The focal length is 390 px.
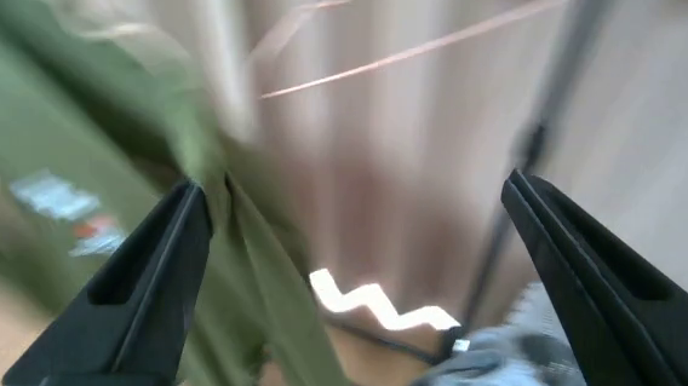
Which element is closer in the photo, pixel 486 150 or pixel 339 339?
pixel 486 150

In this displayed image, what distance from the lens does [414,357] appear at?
1.028 m

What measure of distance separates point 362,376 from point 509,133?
27.54 inches

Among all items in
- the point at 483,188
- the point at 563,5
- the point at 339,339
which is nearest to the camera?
the point at 563,5

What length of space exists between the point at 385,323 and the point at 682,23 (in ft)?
2.916

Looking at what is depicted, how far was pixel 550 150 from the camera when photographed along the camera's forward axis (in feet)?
2.214

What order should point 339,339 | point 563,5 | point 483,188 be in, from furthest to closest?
point 339,339
point 483,188
point 563,5

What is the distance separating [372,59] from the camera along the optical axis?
0.667m

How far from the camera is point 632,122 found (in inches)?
23.85

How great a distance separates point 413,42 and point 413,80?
63mm

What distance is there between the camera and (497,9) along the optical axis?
1.810 feet

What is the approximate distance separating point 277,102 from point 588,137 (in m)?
0.557

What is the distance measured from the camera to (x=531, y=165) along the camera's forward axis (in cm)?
69.7

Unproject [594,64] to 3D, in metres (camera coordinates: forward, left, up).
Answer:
(0.562, -0.358, 0.184)

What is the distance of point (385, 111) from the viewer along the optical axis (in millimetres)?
722

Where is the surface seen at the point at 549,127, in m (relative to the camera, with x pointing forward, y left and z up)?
(0.646, -0.338, 0.107)

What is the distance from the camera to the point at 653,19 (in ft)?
1.654

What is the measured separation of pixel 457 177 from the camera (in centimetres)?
76.4

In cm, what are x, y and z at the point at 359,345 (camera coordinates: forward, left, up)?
(105.1, -4.2, -41.3)

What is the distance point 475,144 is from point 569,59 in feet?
0.642

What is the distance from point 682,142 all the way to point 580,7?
0.928ft

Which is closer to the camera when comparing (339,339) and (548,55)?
(548,55)
